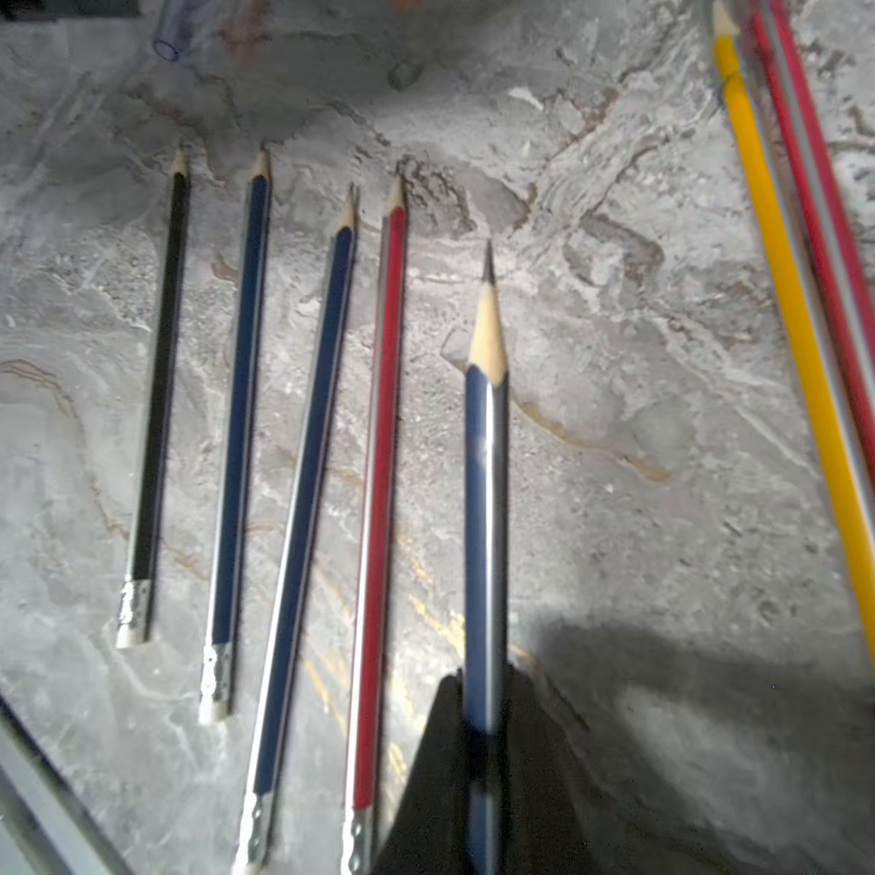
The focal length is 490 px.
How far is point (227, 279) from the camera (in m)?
0.183
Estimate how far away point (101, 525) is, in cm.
17.9
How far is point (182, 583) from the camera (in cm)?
15.8
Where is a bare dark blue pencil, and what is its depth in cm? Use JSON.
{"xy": [216, 679], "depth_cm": 13.9}
